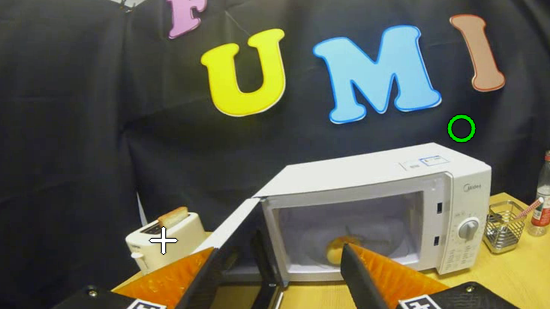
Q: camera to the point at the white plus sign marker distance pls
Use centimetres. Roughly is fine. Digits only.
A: 49
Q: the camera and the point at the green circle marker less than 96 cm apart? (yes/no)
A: Yes
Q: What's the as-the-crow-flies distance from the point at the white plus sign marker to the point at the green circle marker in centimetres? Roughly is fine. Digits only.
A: 87
